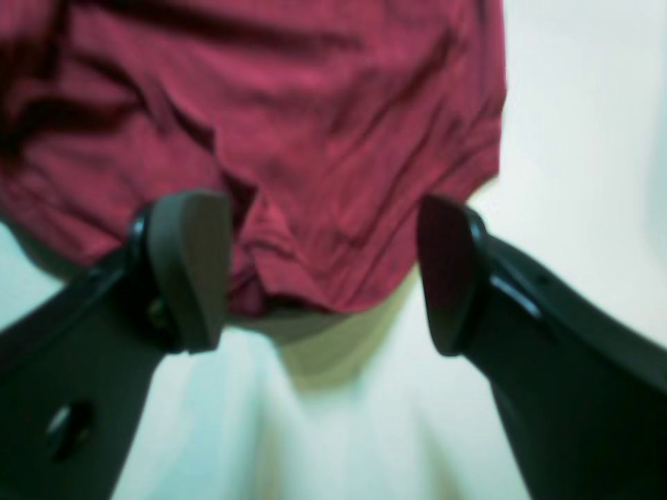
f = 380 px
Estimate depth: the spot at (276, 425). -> 16.5 cm
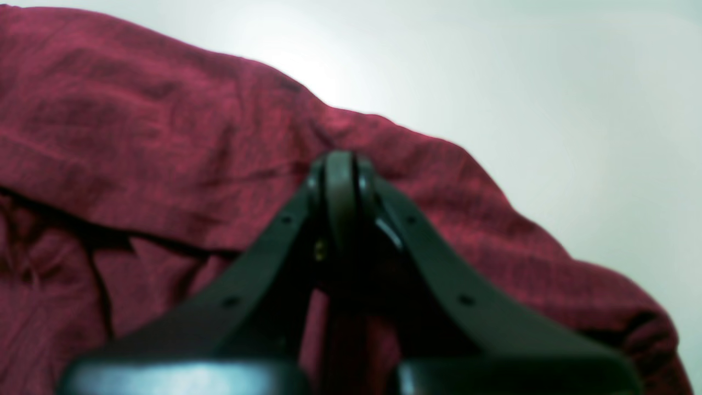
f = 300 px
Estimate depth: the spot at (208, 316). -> 5.5 cm
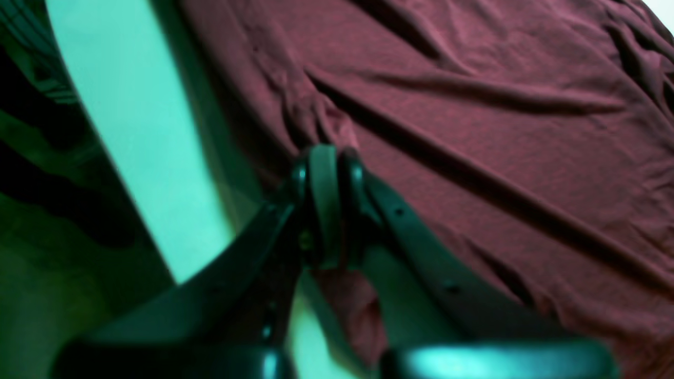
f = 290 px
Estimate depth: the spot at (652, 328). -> 17.4 cm
